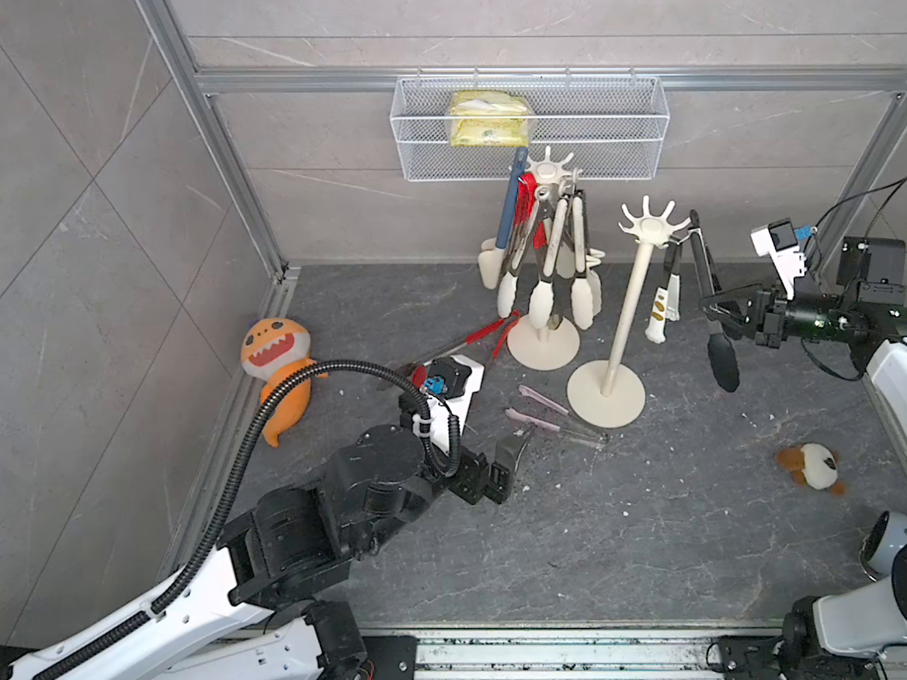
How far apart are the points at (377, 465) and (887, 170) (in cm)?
108.6
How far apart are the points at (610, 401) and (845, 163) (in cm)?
64.5
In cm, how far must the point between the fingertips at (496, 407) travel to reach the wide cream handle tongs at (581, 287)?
30.5
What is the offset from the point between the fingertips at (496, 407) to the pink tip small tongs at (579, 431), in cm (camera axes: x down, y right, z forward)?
10.0, 13.1, 34.4
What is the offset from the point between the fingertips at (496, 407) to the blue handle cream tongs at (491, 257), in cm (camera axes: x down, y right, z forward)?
-19.6, -1.8, 27.7
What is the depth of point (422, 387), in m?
0.494
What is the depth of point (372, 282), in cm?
120.9
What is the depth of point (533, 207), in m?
0.791
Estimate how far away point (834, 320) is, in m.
0.670
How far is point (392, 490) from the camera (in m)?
0.436
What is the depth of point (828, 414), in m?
1.000
